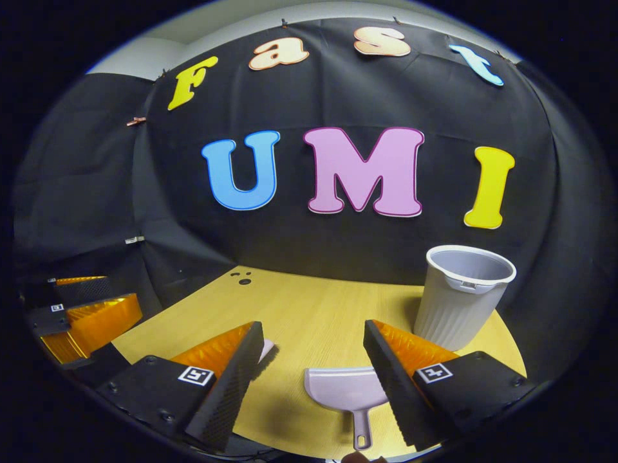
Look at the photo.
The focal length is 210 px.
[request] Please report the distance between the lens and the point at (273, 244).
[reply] 662 mm
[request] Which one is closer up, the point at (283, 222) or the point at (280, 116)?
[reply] the point at (280, 116)
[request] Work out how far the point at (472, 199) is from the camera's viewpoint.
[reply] 413 mm
